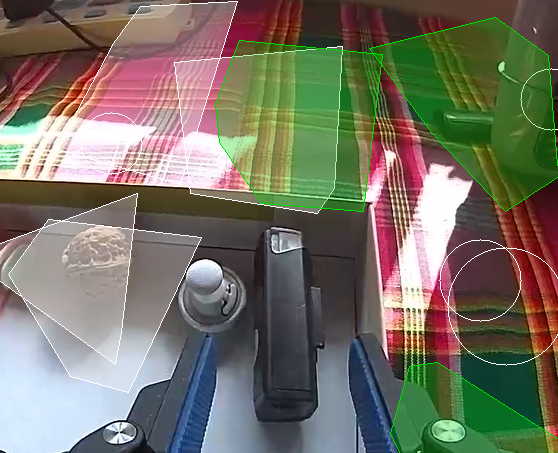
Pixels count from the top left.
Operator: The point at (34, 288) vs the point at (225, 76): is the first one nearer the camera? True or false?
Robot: true
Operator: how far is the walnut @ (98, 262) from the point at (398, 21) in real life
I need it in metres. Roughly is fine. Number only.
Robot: 0.36
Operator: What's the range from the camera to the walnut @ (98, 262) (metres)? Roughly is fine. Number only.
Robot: 0.16
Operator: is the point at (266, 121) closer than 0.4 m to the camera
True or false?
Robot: true
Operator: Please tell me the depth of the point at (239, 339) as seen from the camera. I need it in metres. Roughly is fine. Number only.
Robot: 0.17
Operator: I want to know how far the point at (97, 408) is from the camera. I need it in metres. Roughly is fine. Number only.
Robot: 0.14
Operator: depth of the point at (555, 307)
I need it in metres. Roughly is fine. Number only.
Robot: 0.18
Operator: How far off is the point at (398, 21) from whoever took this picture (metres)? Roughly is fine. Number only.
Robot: 0.38
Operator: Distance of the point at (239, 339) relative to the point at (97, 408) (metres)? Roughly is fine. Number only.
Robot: 0.06
